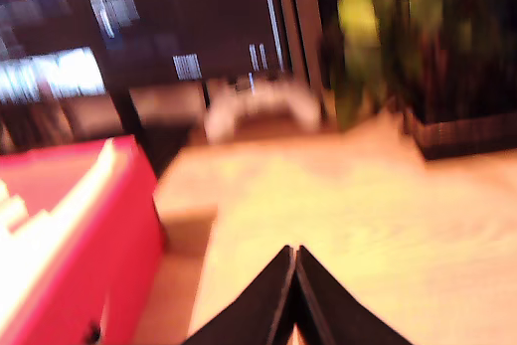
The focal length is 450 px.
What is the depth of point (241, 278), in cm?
38.3
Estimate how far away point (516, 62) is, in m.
0.483
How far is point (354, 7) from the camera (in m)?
0.422
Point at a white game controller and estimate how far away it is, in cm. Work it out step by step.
Pixel: (268, 96)
Opposite edges: (206, 115), (318, 102)
Apparent size = √((318 − 206)² + (115 − 102)²) = 113 px
True size ≈ 15.2 cm
Distance from the camera = focal length × true size ÷ apparent size = 450 × 15.2 ÷ 113 = 60.5 cm
